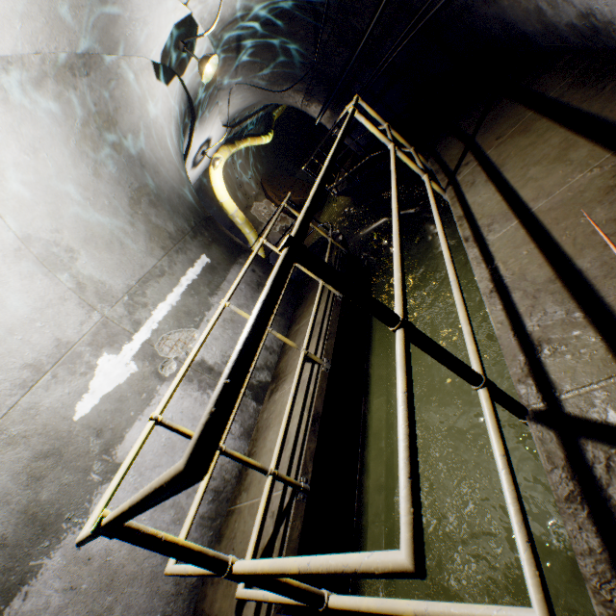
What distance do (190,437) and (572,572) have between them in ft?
7.75

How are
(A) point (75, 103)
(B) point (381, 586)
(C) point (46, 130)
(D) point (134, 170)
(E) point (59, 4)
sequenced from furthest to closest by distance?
1. (D) point (134, 170)
2. (A) point (75, 103)
3. (C) point (46, 130)
4. (E) point (59, 4)
5. (B) point (381, 586)

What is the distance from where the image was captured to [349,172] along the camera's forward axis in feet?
25.3

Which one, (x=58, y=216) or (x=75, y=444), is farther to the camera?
(x=58, y=216)

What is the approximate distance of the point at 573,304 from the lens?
1409 mm

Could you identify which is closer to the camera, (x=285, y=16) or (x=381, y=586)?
(x=381, y=586)

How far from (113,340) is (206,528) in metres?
2.26

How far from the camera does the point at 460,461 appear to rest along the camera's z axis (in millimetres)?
2510

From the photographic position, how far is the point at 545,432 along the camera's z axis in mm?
1219

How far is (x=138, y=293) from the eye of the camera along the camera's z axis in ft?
13.1

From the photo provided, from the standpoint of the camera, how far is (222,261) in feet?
17.6

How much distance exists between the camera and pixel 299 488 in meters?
2.43

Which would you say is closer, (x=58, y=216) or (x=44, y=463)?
(x=44, y=463)

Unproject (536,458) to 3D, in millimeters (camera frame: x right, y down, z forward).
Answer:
(1542, 1016, 2078)

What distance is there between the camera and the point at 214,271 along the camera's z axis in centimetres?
509

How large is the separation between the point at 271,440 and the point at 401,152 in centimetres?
324

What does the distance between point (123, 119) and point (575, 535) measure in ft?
18.6

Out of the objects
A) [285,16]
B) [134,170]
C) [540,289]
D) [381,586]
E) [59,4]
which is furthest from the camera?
[285,16]

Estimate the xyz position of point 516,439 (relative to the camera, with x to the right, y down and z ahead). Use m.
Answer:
(1.52, 0.96, 2.25)

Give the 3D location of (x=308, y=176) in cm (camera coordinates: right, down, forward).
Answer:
(3, -768, 1802)

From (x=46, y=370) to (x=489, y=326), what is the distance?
4327 millimetres

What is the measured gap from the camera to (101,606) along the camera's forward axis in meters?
2.45

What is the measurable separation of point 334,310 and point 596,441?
3.07 meters
